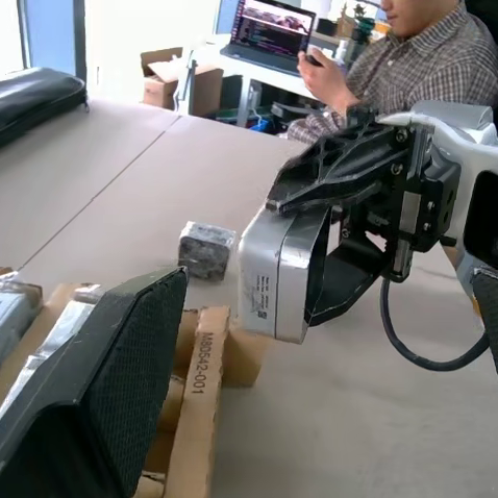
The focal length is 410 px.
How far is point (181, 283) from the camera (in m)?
0.100
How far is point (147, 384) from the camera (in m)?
0.076
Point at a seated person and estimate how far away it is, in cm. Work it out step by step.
Position in the image: (425, 53)
Opposite edges: (304, 79), (495, 42)
Size in pixels = √((495 − 304)² + (79 − 42)²) = 195 px
Physical size ≈ 41.5 cm
Distance = focal length × physical size / size in pixels = 410 × 41.5 / 195 = 87.3 cm
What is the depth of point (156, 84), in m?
1.387
